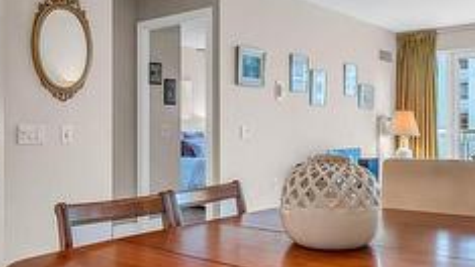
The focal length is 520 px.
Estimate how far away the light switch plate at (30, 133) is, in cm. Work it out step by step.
Endpoints: (15, 134), (45, 134)
Actual size: about 17.7 cm
Size in the image = 45 - 15 = 30 px
Depth = focal length * actual size / size in the image = 520 * 17.7 / 30 = 306.8 cm
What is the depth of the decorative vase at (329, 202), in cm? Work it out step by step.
Endpoints: (279, 202), (379, 202)
Actual size: about 26.6 cm
Size in the image = 379 - 279 = 100 px
Depth = focal length * actual size / size in the image = 520 * 26.6 / 100 = 138.3 cm
